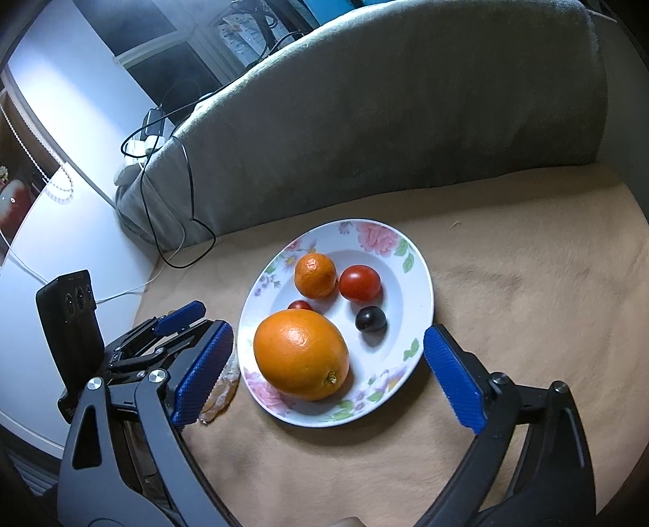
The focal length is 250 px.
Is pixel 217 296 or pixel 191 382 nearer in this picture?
pixel 191 382

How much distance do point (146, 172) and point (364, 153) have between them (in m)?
0.347

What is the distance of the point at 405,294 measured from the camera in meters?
0.174

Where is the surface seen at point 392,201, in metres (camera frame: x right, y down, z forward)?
(0.071, -0.060, 0.262)

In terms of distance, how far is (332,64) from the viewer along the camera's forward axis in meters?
0.161

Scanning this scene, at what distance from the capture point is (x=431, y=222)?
21.9 cm

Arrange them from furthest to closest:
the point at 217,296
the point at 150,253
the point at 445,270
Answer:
1. the point at 150,253
2. the point at 217,296
3. the point at 445,270

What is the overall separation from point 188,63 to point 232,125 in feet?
2.898

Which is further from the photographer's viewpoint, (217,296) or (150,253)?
(150,253)

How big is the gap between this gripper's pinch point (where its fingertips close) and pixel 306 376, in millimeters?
38

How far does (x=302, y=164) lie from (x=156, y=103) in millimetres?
756

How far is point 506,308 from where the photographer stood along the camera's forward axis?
0.142 metres

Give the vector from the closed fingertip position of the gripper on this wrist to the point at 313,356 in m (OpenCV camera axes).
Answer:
(-0.009, 0.023, 0.011)

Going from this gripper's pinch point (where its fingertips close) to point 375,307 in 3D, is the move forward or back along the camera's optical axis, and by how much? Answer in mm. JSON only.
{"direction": "forward", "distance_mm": 50}

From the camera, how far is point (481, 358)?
134mm

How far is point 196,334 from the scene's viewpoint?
15.7 cm

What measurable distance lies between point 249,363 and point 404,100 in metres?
0.266

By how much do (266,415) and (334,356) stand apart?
0.362ft

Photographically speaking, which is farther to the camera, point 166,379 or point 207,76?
point 207,76

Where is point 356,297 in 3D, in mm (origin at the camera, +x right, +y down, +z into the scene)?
(23, 32, 195)

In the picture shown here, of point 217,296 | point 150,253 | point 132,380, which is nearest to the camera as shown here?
point 132,380

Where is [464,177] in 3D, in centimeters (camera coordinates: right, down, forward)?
(14.3, -8.1, 22.2)

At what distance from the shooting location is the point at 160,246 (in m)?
0.526

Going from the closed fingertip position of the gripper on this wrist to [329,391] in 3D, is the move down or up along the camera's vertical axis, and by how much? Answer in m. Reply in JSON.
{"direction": "down", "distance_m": 0.049}

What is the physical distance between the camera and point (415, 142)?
20.7 cm

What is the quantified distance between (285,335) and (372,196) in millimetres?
195

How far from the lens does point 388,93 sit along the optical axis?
0.173 m
